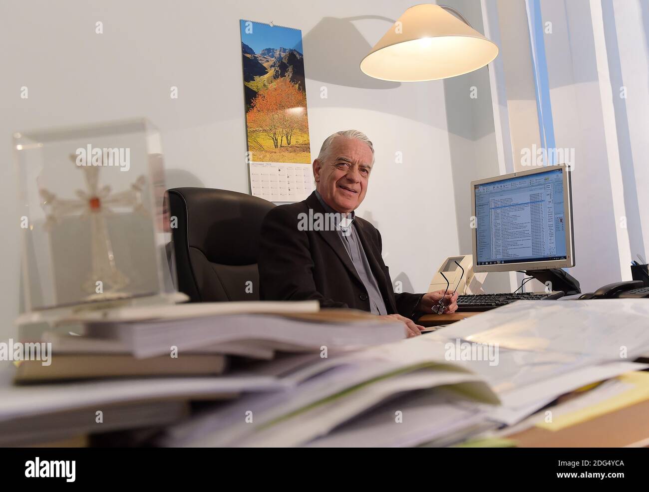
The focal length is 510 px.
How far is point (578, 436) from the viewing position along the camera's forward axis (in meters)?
0.31

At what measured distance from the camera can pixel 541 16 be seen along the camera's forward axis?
2586 mm

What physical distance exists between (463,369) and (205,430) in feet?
0.50

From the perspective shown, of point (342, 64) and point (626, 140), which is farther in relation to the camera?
point (342, 64)

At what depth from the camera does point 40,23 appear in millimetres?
2029

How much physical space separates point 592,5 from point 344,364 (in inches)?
106

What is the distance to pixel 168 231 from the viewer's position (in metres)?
0.70

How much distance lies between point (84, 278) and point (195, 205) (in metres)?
1.43

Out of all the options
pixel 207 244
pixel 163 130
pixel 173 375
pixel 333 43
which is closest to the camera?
pixel 173 375

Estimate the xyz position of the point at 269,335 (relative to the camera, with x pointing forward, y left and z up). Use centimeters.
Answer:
(27, 3, -5)

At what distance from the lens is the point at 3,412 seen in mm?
225

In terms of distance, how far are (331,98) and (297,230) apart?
3.86 ft

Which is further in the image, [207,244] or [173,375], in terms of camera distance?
[207,244]

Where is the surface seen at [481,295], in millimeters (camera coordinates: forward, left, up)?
(2051, -635, -199)

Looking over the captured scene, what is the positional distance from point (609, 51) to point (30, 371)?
2706 mm

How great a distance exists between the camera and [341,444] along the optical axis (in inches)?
10.6

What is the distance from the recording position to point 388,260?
2.84 meters

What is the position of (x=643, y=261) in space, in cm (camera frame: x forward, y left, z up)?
(208, -131, -6)

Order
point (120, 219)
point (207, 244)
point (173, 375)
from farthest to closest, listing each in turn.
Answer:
point (207, 244)
point (120, 219)
point (173, 375)

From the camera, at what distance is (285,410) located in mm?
270

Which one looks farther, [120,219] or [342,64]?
[342,64]

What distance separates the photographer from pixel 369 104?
2883 mm

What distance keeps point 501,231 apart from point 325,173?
2.54 ft
